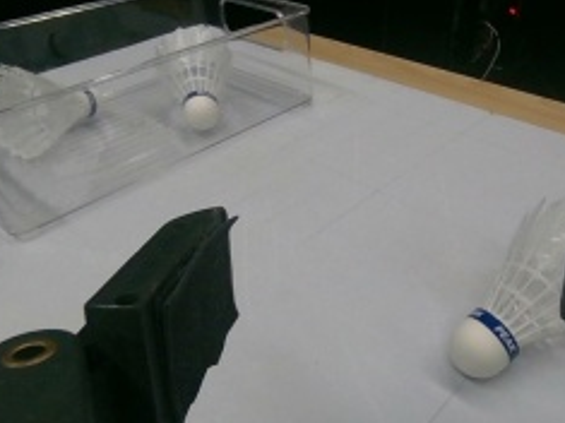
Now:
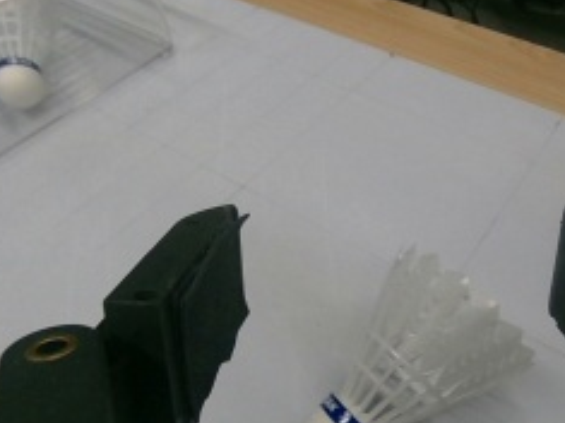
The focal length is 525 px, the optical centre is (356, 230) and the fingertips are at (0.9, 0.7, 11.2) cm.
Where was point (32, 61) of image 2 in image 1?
[213, 95]
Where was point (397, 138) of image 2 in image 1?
[502, 165]
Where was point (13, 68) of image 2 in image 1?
[201, 98]
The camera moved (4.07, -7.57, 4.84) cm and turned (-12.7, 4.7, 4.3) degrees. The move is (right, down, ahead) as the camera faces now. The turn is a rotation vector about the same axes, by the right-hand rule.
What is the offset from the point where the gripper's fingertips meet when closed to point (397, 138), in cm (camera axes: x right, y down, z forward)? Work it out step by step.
Match in image 1: (502, 165)
Lens distortion: small
Corrected for the turn = (502, 165) rotated by (12.7, -4.7, -4.3) degrees = (453, 34)
Shift in y = 34 − 138 = -104 px
Pixels from centre = 34 − 230 = -196 px
Depth = (focal length × move down − pixels from centre × move ahead) / shift = (525 × (-7.57) − (-196) × 4.84) / (-104) = (-3974.25 − (-948.64)) / (-104) = -3025.61 / (-104) = 29.1 cm
Right of the camera = (x − centre x) × depth / focal length = (397 − 356) × 29.1 / 525 = 2.3 cm
Down from the camera = (y − centre y) × depth / focal length = (138 − 230) × 29.1 / 525 = -5.1 cm
Offset = (right, down, depth) − fingertips = (2.3, -5.1, 29.1) − (0.9, 0.7, 11.2) = (1.4, -5.8, 17.9) cm
Is that point where the fingertips would close? no
